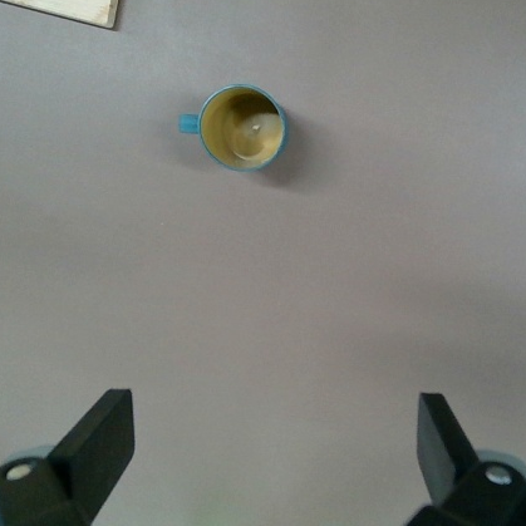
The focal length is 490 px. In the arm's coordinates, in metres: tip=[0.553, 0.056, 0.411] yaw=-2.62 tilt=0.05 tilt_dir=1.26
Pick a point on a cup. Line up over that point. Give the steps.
Cup: pixel (240, 123)
Where the gripper would land: (313, 224)
Offset right in the picture ≈ -0.081 m
Offset up in the picture ≈ 0.117 m
Picture right, in the arm's axes = (cos(yaw), sin(yaw)) = (cos(-2.62), sin(-2.62)) = (-0.867, -0.498)
Picture up, in the arm's axes = (-sin(yaw), cos(yaw)) = (0.498, -0.867)
Move = offset right × picture right + offset up × picture up = -0.081 × (-0.867, -0.498) + 0.117 × (0.498, -0.867) = (0.128, -0.061) m
Target = tip + move = (0.553, 0.056) + (0.128, -0.061) = (0.681, -0.005) m
Distance to move = √(0.128² + (-0.061)²) = 0.142 m
Lined up before moving (within 0.02 m)? 0.142 ≥ 0.02, so no
